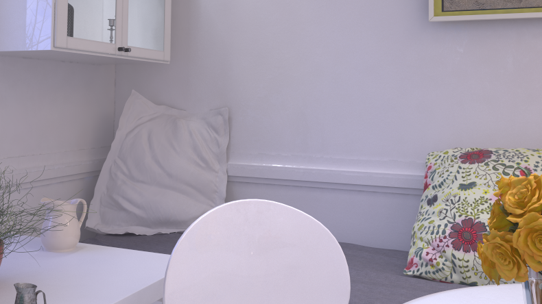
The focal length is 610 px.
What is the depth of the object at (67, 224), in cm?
183.1
